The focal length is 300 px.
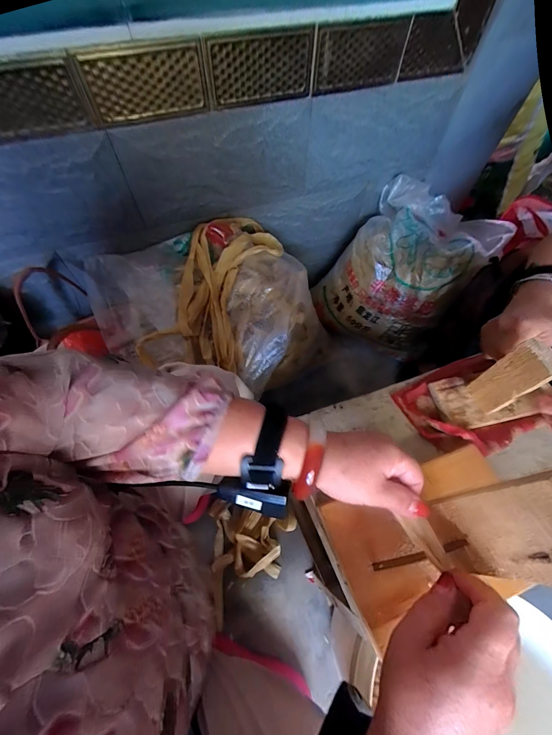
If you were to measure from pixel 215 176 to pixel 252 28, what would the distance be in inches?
9.98

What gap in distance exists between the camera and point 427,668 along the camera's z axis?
195mm

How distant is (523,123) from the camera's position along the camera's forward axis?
1.188 m

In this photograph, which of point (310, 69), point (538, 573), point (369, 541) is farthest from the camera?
point (310, 69)

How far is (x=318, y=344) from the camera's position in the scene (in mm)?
904

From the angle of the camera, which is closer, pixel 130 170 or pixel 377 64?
pixel 130 170

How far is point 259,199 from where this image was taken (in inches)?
28.98

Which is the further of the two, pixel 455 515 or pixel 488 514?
pixel 455 515

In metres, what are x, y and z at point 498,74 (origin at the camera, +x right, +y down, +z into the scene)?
(0.568, -0.749, 0.759)

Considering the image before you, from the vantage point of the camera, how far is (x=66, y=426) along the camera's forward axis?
224 millimetres

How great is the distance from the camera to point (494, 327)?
0.415 metres

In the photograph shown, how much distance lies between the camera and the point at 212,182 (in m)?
0.671

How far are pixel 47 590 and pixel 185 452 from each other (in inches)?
4.32

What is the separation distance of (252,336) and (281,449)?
0.399 metres

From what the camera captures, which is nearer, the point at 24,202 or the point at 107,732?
the point at 107,732

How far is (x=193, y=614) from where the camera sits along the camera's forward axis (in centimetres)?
32.0

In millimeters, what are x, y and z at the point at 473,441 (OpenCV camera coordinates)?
(251, 94, 378)

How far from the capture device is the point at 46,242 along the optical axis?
24.64 inches

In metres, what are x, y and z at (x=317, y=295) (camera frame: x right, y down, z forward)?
(0.132, -0.228, 0.936)

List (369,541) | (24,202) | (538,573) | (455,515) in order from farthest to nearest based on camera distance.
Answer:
(24,202) > (369,541) > (455,515) > (538,573)

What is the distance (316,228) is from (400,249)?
0.862 feet

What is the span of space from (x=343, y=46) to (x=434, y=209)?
1.403 ft

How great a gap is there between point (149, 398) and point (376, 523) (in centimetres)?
26.4
